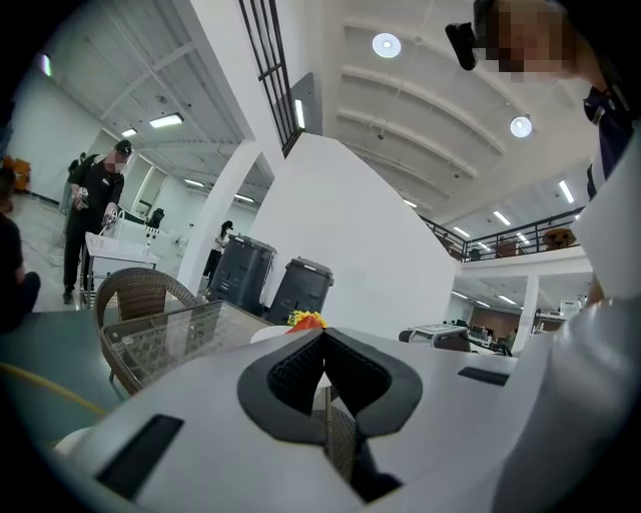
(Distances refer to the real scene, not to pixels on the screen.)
<question>Please give distance of pixel x=310, y=250 from pixel x=353, y=180. A rough figure will do.</question>
<answer>Straight line: 1.4 meters.</answer>
<question>whether pixel x=261, y=250 is farther from the viewer than pixel x=353, y=180
(yes/no)</question>
<answer>no</answer>
<question>Work out how far pixel x=298, y=160 is from the camera's viewpoint. A rough figure will do.</question>
<answer>Approximately 2.5 meters.</answer>
<question>What's the distance from my viewpoint to pixel x=303, y=155? A rough figure will do.</question>
<answer>Looks like 2.5 meters.</answer>
<question>How far does pixel x=332, y=321 lie from the point of view of this shot? A rough figure will do.</question>
<answer>Estimated at 2.2 meters.</answer>
